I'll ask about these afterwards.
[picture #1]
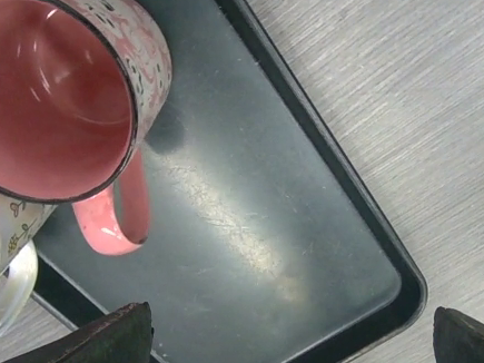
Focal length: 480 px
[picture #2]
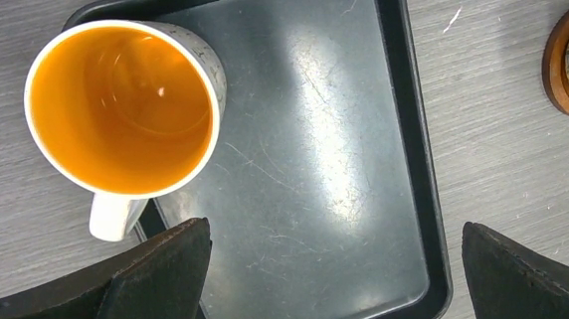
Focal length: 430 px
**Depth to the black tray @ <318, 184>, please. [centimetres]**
37.1

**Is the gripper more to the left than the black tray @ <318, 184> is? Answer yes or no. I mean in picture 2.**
No.

